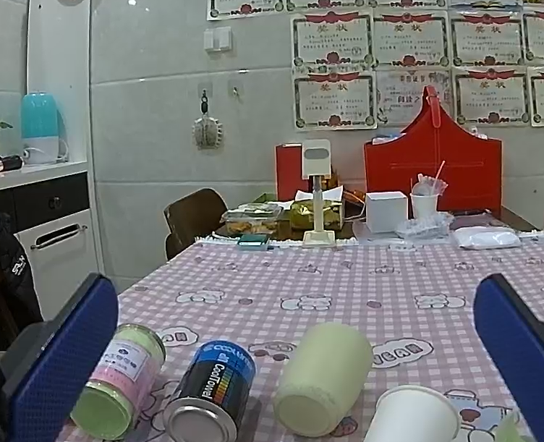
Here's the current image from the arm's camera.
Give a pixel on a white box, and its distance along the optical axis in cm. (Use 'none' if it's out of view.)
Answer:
(385, 213), 106.4 cm
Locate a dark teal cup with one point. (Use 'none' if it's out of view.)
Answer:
none
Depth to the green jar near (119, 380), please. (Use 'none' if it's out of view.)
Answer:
Somewhere near 37.4 cm.
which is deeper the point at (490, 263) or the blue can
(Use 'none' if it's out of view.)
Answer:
That's the point at (490, 263).
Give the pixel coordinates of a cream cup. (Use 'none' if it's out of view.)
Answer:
(323, 378)
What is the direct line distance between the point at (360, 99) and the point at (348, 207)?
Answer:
My estimate is 37.4 cm.
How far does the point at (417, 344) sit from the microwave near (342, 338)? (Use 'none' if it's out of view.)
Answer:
none
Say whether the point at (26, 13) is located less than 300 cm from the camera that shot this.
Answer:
Yes.
